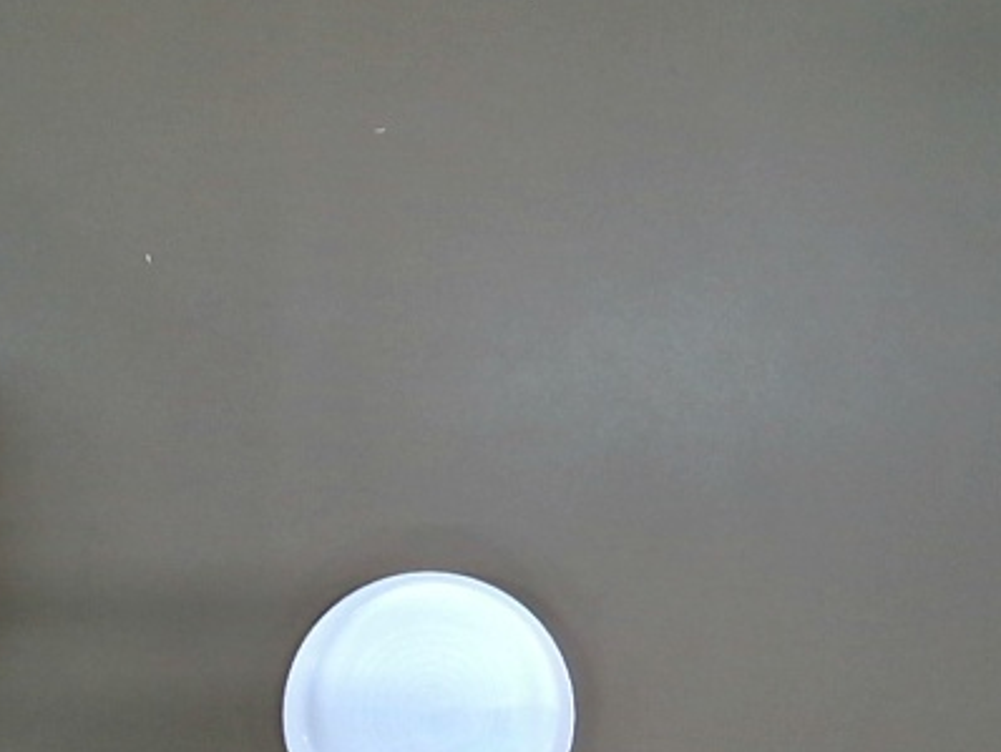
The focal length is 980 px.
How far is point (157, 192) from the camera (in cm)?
61.1
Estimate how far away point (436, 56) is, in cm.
61.2
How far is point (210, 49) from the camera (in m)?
0.607
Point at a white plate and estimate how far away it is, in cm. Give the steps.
Position in the image: (426, 682)
Edge pixels: (285, 714), (572, 714)
Size in pixels = 572 − 285 = 287 px
True size ≈ 18.2 cm
Depth = focal length × true size ÷ size in pixels = 980 × 18.2 ÷ 287 = 62.1 cm
